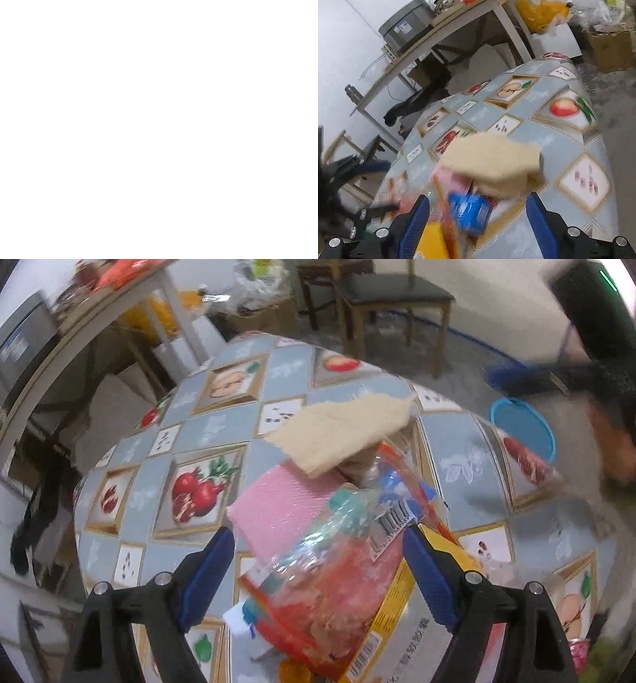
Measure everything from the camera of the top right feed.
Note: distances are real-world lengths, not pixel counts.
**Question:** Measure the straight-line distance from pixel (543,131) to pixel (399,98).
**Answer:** about 1579 mm

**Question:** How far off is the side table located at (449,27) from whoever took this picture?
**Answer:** about 597 mm

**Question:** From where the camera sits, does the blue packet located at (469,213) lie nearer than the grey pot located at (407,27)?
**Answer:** yes

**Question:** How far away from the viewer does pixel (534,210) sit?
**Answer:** about 97 mm

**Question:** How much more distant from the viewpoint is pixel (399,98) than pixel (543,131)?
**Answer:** about 1296 mm

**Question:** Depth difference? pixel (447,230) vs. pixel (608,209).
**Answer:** about 57 mm

